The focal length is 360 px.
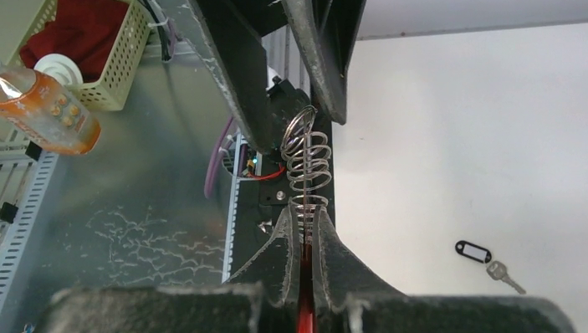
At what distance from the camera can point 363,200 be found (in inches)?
21.62

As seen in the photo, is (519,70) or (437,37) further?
(437,37)

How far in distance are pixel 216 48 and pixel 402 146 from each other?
18.94 inches

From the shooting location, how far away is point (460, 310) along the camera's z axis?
0.101 feet

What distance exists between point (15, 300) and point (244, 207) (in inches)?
14.34

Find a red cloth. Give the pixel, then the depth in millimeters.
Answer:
(79, 33), 748 millimeters

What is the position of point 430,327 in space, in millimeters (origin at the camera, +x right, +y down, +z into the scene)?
(12, 14, 30)

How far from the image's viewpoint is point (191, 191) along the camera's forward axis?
0.594 m

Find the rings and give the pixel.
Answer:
[308, 161]

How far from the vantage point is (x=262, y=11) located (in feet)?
0.622

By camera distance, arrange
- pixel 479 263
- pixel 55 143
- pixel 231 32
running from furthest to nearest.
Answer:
pixel 55 143, pixel 479 263, pixel 231 32

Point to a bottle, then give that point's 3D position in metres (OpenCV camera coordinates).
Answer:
[37, 100], at (-0.380, -0.097, 0.551)

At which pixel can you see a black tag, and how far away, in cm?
[473,251], 48.4 cm

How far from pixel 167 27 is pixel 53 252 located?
47.1cm

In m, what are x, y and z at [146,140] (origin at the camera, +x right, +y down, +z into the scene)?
(-0.263, -0.047, 0.660)

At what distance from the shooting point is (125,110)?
705 mm

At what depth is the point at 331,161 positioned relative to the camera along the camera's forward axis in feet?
1.942

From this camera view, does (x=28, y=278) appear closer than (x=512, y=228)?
No

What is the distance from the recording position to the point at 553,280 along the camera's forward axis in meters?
0.452

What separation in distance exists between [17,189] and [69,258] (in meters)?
0.189

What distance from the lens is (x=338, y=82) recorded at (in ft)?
0.491
